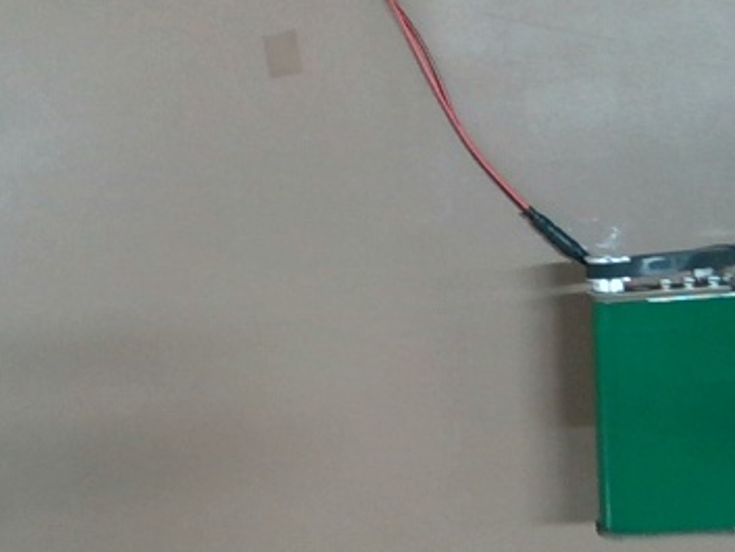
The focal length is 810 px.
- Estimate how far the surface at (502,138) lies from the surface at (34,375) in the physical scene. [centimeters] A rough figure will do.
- 38cm
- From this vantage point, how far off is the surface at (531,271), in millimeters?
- 577mm
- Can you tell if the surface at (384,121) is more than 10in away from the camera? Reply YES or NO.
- YES
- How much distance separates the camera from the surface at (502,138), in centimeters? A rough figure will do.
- 57cm
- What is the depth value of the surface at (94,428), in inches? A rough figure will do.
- 23in
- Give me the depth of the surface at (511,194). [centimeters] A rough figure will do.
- 57cm
